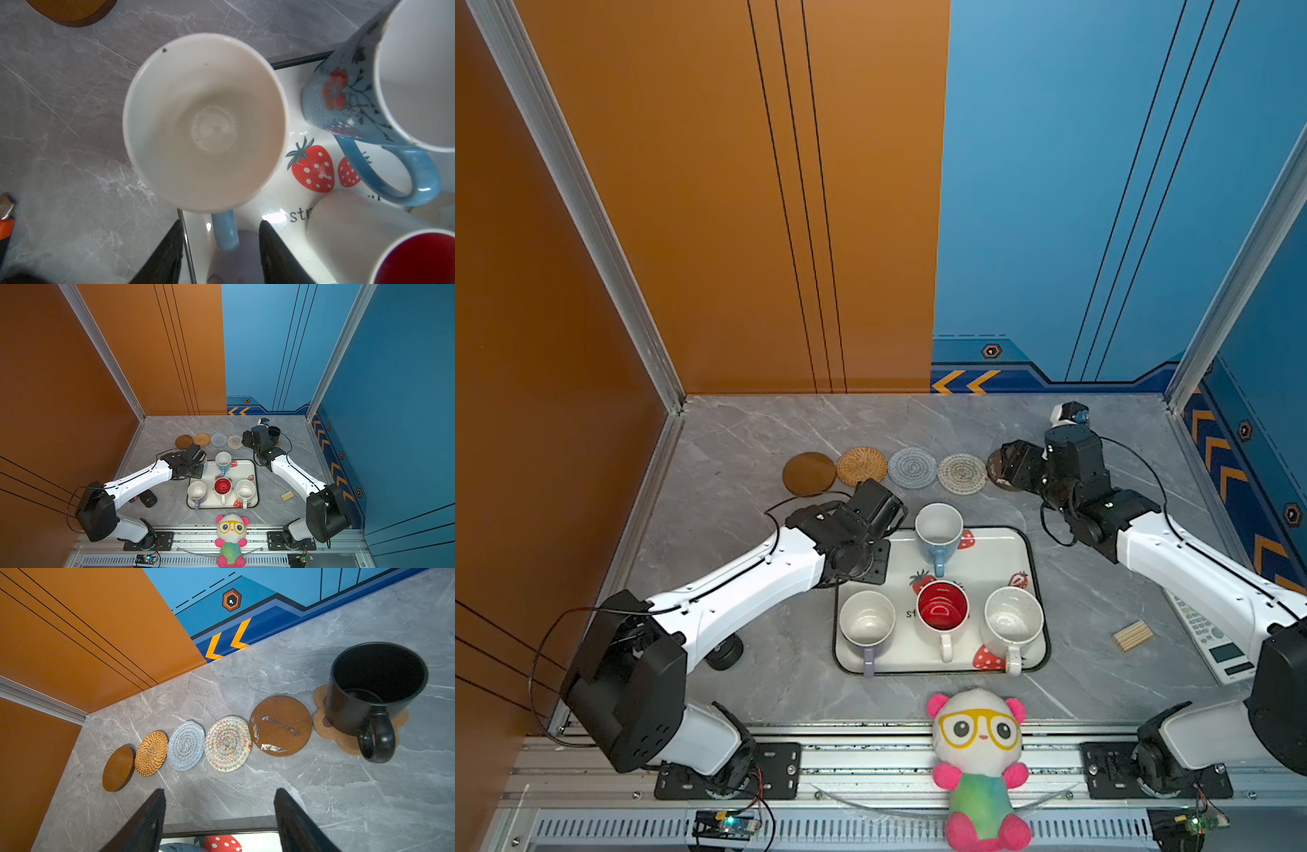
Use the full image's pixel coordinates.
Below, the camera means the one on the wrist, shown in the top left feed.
Measured from the camera, the point at (239, 251) is 15 cm away.
The point at (222, 36) lies at roughly 8 cm from the camera.
The photo places the point at (52, 143) at a depth of 19 cm.
